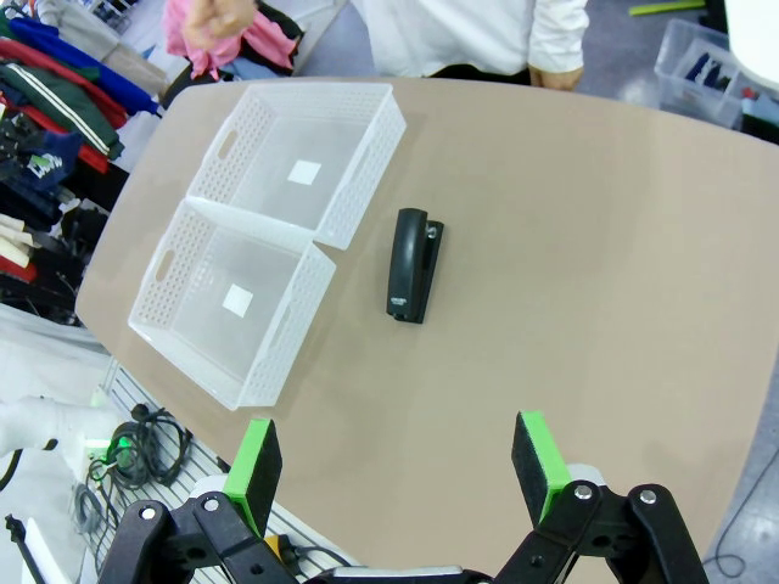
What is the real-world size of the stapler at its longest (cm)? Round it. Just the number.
11
